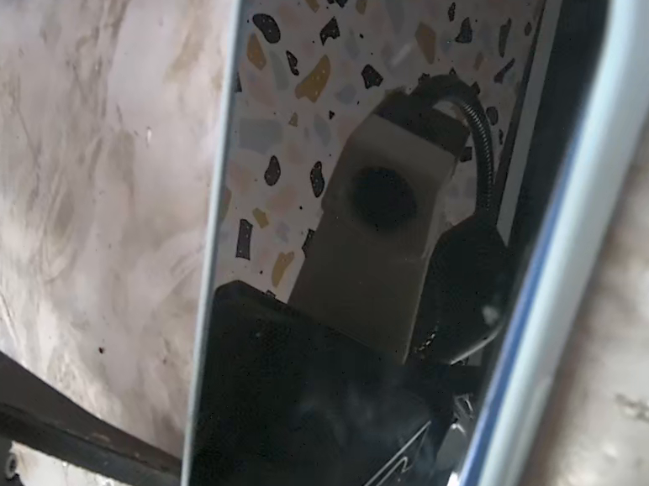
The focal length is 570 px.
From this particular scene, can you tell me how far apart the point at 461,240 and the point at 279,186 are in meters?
0.038

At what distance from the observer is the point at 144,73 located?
0.159m

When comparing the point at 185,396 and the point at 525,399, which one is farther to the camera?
the point at 185,396

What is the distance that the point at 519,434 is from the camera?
0.069 metres

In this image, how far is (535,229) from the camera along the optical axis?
0.065 metres

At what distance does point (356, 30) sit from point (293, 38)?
0.013 m

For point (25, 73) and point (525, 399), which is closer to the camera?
point (525, 399)

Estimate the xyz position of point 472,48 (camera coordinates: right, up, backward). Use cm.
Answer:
(1.9, 2.2, -7.2)

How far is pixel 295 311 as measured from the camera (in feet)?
0.318

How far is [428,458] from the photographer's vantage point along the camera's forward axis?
7.5cm

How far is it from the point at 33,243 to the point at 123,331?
8.6 centimetres

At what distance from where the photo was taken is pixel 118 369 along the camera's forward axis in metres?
0.187

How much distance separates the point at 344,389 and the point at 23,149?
7.86 inches

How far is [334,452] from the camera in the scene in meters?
0.090

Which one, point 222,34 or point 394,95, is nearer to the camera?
point 394,95

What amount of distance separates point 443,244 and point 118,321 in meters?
0.139

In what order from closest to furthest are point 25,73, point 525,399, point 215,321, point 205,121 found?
1. point 525,399
2. point 215,321
3. point 205,121
4. point 25,73

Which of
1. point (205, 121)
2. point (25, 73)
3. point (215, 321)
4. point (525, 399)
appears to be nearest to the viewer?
point (525, 399)

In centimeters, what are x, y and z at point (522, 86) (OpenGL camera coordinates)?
(2.3, 1.7, -6.7)

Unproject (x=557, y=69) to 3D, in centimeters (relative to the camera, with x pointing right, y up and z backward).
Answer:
(2.6, 1.8, -6.4)

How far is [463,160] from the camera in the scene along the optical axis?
73 mm

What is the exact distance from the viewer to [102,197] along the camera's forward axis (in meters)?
0.186

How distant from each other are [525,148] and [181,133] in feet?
0.326
